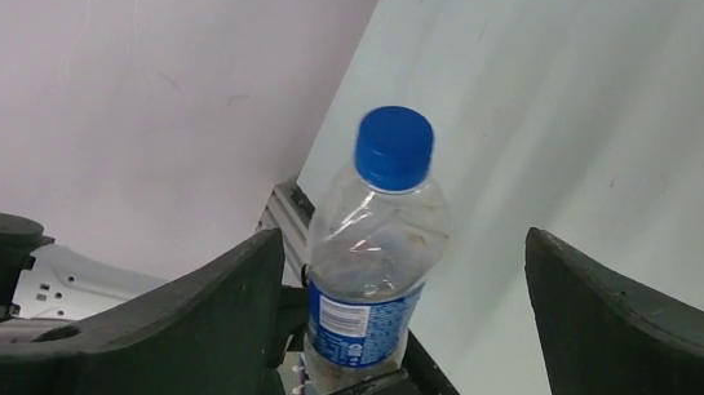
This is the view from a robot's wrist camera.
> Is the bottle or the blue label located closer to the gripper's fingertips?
the bottle
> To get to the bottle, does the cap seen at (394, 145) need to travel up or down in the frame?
down
